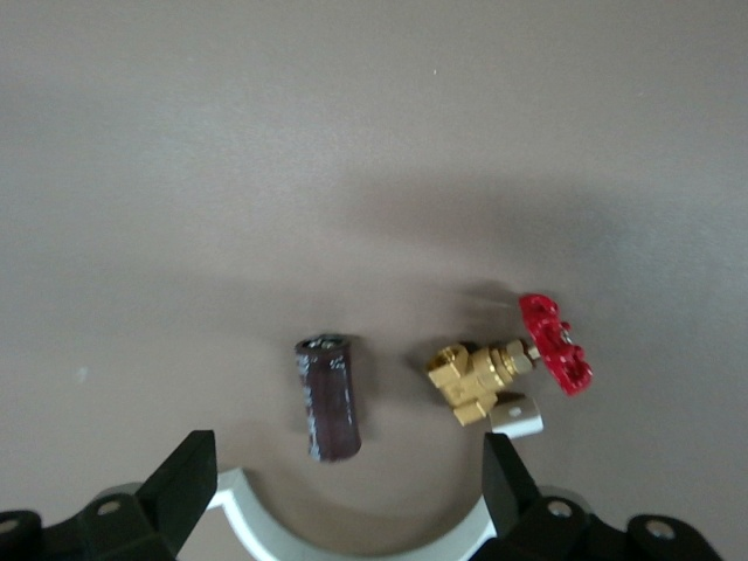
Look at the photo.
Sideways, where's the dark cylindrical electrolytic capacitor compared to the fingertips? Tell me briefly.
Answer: Approximately 14mm to the left.
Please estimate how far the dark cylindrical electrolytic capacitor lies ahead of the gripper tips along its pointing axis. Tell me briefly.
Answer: 65mm ahead.
